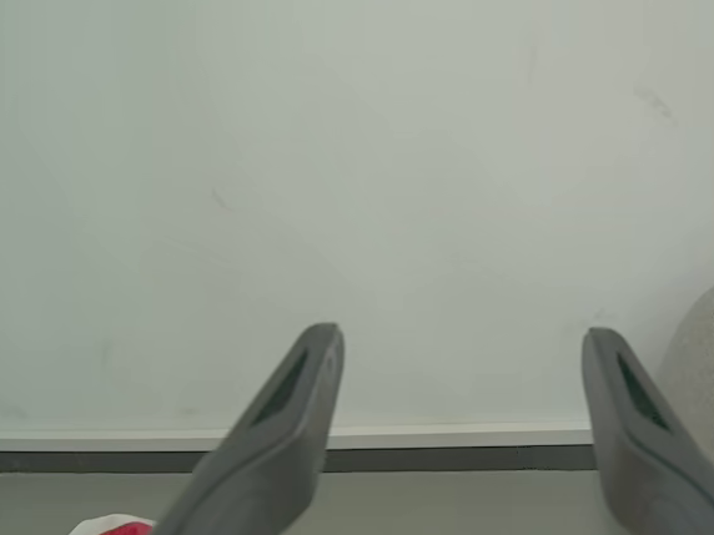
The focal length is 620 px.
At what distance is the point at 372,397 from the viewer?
0.725m

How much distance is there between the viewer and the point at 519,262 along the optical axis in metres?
0.602

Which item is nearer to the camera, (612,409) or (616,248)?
(612,409)

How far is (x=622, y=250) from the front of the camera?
22.33 inches

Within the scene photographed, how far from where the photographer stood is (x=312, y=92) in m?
0.584

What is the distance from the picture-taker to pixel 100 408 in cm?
83.9

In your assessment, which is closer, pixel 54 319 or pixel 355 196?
pixel 355 196

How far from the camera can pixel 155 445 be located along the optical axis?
2.731 feet

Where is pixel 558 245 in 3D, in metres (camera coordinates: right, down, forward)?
(0.198, -0.024, 0.582)

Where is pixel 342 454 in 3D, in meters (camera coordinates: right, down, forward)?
(-0.020, 0.237, 0.771)

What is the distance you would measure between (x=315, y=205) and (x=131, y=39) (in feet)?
0.719

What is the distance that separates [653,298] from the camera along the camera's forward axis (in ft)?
1.904

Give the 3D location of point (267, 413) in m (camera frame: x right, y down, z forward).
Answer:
(-0.013, 0.021, 0.091)

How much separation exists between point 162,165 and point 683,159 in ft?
1.661

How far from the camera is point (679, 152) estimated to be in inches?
20.26

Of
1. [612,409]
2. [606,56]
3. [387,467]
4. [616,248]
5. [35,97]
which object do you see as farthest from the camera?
[387,467]

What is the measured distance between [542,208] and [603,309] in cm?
13.0

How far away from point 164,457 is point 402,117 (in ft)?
1.846

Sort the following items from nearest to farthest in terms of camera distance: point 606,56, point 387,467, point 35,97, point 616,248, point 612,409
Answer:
1. point 612,409
2. point 606,56
3. point 616,248
4. point 35,97
5. point 387,467

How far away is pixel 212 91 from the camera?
1.998 ft

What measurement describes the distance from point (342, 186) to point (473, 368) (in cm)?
24.8

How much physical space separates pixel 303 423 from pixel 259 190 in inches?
22.45

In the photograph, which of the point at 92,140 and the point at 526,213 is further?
the point at 92,140
